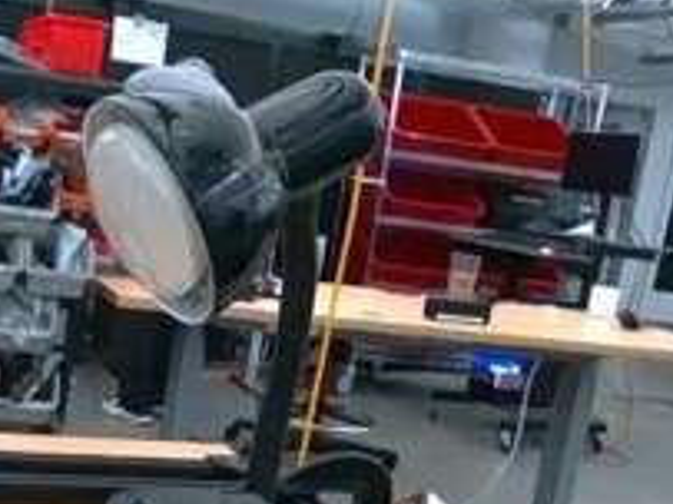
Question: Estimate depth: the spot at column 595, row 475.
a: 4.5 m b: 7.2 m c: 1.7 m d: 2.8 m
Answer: a

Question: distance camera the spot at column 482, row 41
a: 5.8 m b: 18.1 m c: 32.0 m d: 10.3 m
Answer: a

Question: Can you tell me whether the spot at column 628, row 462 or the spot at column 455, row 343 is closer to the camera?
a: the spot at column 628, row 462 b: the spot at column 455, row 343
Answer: b

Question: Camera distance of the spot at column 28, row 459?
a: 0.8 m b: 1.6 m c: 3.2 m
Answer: a

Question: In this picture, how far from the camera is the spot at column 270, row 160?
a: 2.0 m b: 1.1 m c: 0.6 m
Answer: c

